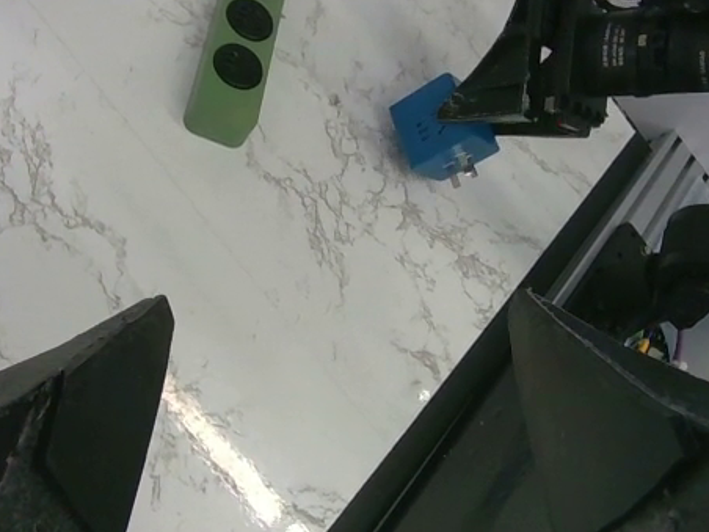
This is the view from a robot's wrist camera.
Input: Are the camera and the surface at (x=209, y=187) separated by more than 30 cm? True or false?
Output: true
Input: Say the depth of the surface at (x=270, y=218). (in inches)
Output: 17.5 in
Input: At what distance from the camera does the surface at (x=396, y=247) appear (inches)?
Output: 19.6 in
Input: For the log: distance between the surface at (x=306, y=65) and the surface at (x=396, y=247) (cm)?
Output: 16.8 cm
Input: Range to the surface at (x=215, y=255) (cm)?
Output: 41.6 cm
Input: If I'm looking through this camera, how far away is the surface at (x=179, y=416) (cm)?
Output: 37.6 cm
